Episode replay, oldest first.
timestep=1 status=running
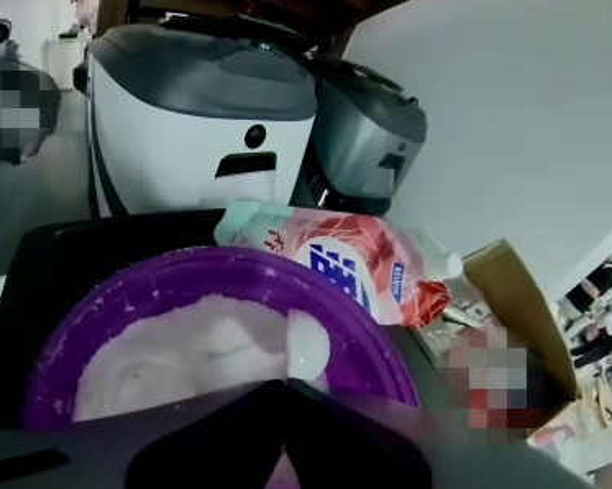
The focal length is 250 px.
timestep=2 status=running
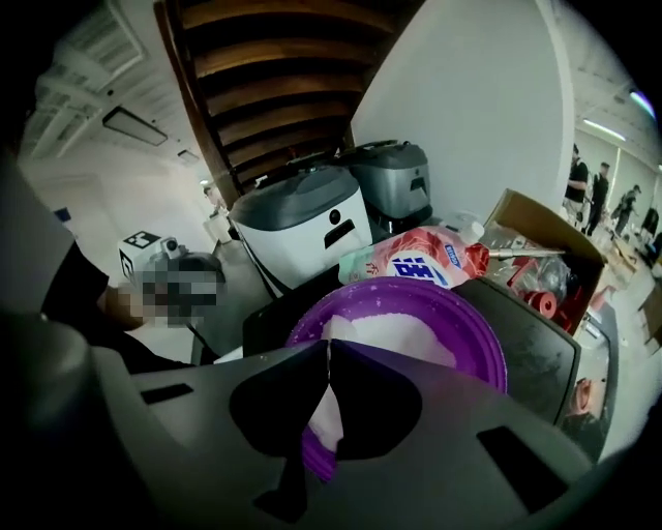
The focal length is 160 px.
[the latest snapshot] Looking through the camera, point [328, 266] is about 60.1 cm away.
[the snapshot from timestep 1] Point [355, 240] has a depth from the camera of 23.5 cm.
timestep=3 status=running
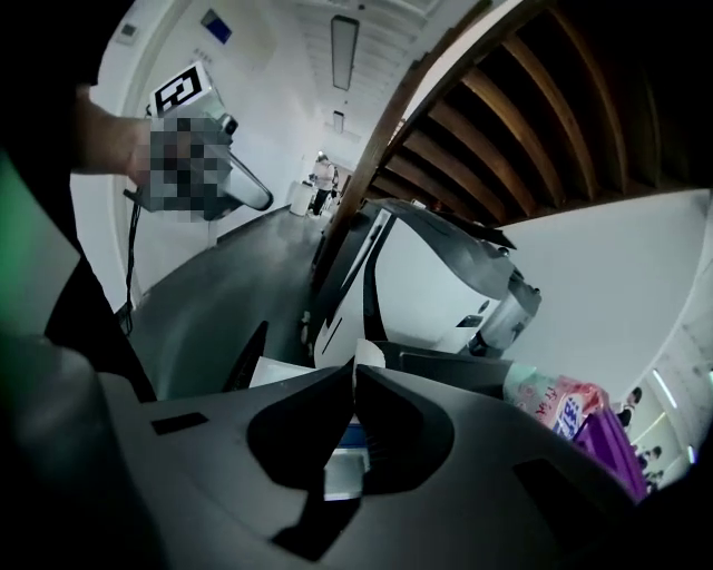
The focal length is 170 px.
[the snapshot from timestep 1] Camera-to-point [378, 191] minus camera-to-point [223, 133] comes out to 64.0 cm.
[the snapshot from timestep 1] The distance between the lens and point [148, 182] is 43.5 cm.
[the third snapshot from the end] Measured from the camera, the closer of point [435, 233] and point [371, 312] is point [371, 312].
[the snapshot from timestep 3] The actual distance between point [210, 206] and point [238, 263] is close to 170.3 cm.
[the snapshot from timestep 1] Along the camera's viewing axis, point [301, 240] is 24.6 cm out.
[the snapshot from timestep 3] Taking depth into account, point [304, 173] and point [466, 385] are 469.0 cm apart.
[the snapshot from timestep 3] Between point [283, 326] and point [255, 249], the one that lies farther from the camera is point [255, 249].
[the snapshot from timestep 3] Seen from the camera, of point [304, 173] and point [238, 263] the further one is point [304, 173].
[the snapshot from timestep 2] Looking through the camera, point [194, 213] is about 289.6 cm away.
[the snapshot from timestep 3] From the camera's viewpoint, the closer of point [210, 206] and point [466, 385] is point [210, 206].
